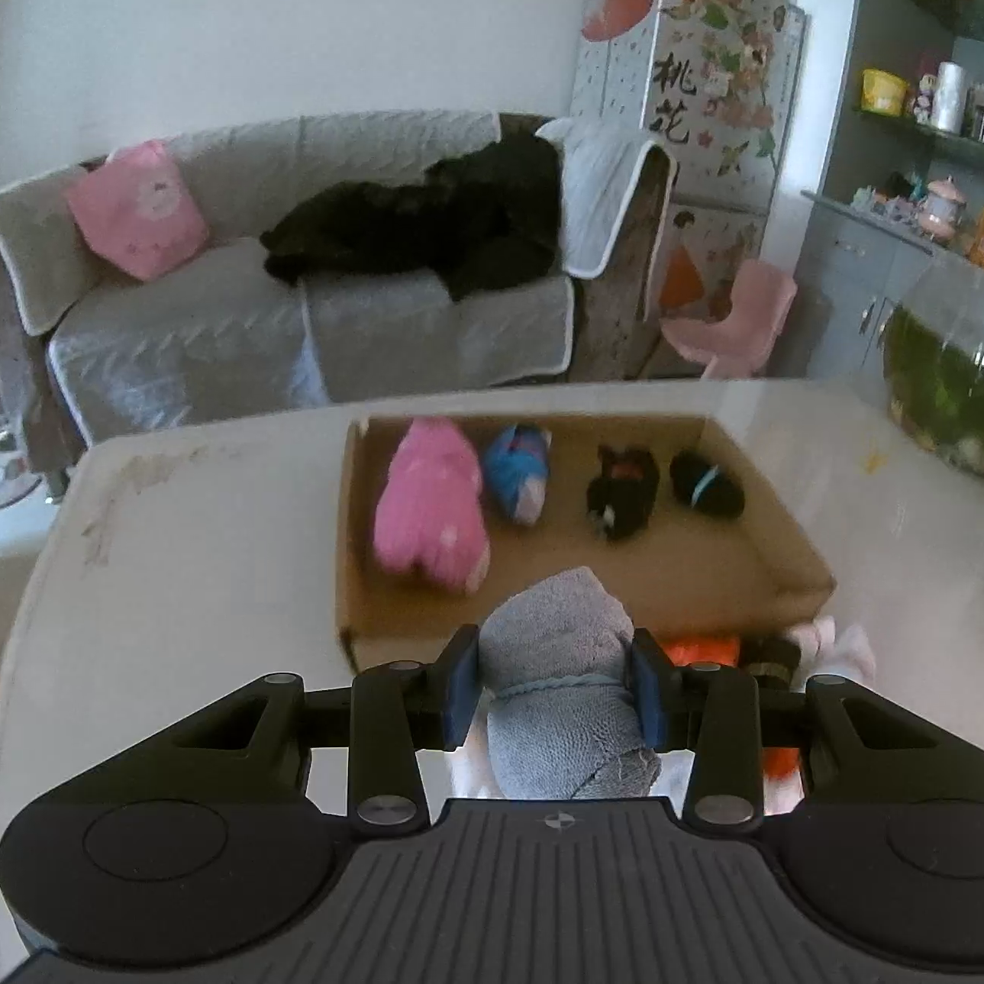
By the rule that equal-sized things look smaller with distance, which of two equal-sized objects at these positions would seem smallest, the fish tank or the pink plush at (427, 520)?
The fish tank.

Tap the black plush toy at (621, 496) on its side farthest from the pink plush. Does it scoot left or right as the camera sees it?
Left.

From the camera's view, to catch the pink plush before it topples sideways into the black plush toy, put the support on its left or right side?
Right.

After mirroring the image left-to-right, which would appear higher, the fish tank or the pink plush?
The fish tank.

